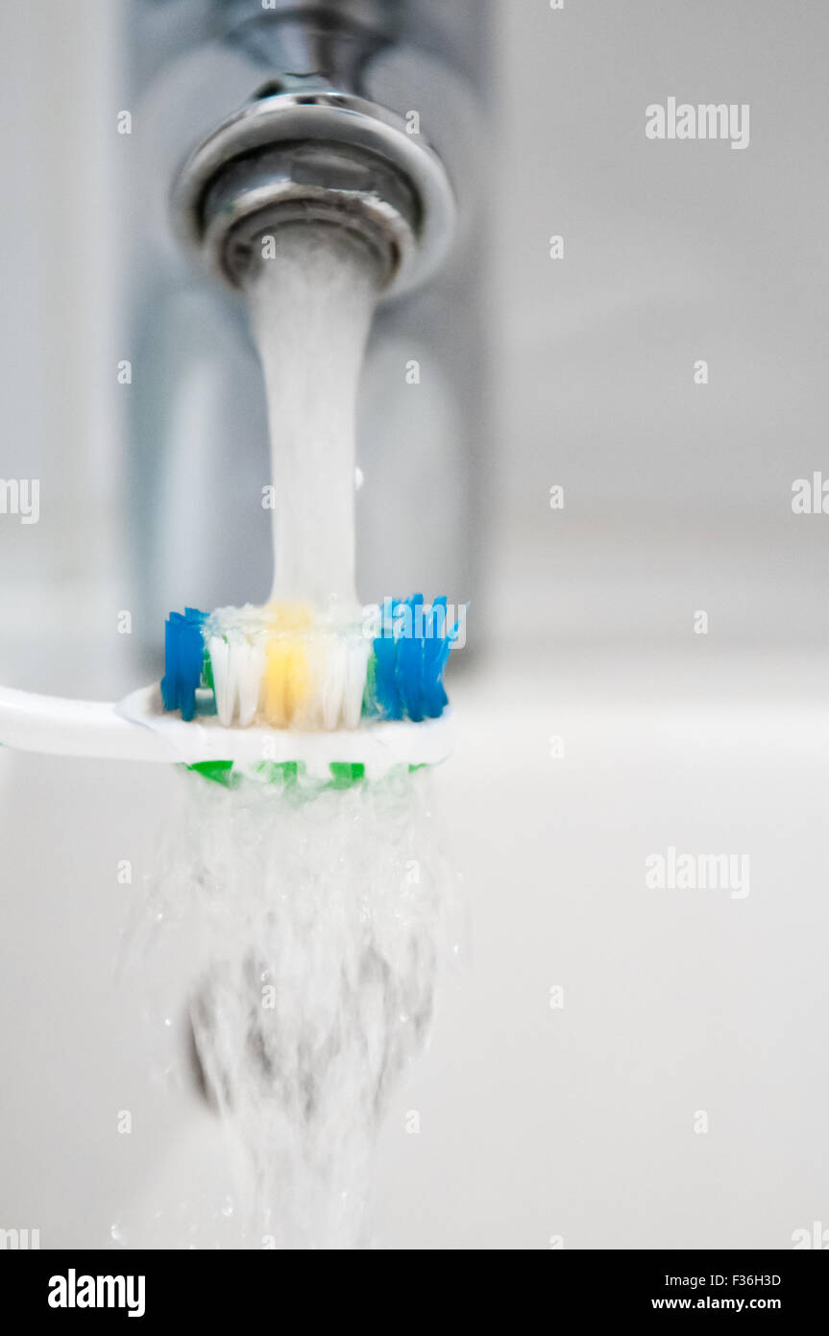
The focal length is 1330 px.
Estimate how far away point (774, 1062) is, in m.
0.144
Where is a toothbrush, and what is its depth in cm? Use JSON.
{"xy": [307, 664], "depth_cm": 12.6}
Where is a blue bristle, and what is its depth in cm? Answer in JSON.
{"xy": [411, 663], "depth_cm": 12.6}
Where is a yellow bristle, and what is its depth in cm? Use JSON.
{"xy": [286, 663], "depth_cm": 12.6}
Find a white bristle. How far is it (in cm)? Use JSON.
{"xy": [322, 665], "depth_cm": 12.6}
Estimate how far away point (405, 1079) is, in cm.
14.0
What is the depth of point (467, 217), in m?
0.147
